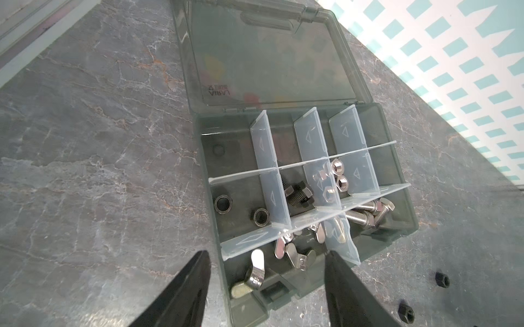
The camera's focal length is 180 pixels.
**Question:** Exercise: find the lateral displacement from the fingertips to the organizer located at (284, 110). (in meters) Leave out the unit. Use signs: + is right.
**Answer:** 0.027

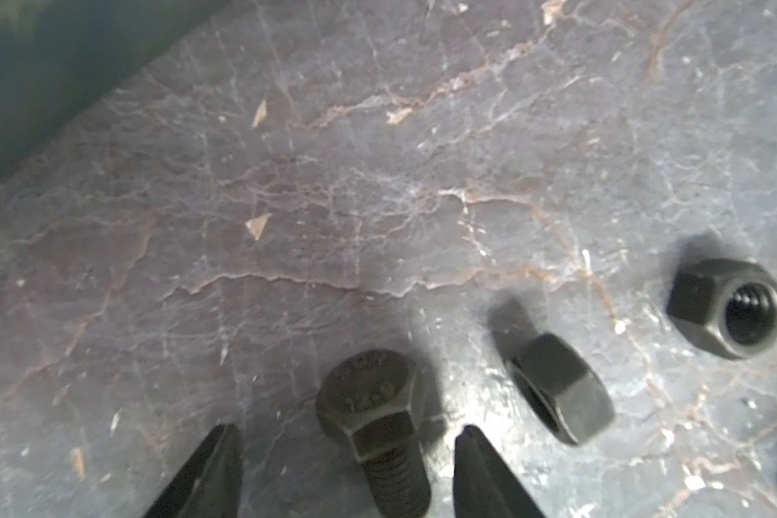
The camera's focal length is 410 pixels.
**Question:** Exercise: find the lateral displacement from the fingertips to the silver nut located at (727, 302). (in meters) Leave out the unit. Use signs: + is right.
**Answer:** 0.100

